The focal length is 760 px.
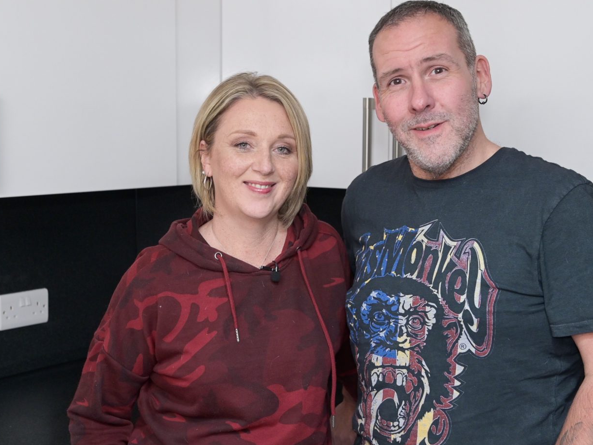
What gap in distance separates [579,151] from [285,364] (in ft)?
2.52

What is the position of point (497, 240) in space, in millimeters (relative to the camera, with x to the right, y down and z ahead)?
(328, 30, 1242)

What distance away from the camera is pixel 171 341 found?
1.31 meters

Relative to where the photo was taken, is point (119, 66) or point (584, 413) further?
point (119, 66)

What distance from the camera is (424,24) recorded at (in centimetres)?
135

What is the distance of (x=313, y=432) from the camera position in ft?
4.41

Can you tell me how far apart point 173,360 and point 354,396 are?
432mm

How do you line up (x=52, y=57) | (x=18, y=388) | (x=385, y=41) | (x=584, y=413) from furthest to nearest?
(x=18, y=388) → (x=52, y=57) → (x=385, y=41) → (x=584, y=413)

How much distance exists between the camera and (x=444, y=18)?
1.36 m

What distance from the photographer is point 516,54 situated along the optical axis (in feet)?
5.36

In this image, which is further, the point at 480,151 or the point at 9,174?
the point at 9,174

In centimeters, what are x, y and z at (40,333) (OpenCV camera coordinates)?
(-72, 31, 217)

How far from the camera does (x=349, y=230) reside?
1.56 metres

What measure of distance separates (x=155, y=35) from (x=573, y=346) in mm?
1278

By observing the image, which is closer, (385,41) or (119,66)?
(385,41)

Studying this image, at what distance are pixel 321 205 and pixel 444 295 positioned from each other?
1.04 m

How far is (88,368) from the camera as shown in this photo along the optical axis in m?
1.37

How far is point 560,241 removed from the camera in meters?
1.19

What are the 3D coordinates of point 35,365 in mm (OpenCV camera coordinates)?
(-735, 404, 2161)

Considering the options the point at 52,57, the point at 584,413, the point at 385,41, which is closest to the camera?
the point at 584,413

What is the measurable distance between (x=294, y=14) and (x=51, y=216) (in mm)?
889

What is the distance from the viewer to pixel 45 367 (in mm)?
2191

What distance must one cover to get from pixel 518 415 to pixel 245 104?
71 centimetres
